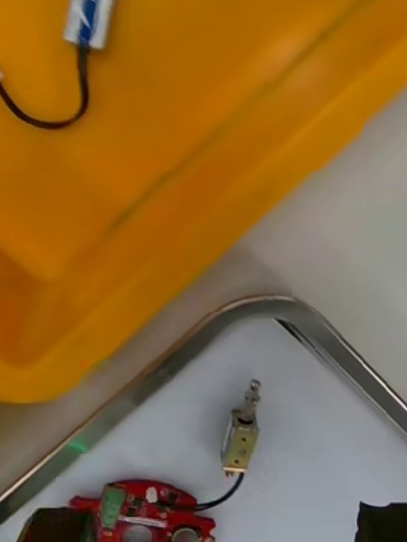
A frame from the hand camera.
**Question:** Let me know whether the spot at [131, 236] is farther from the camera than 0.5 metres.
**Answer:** No

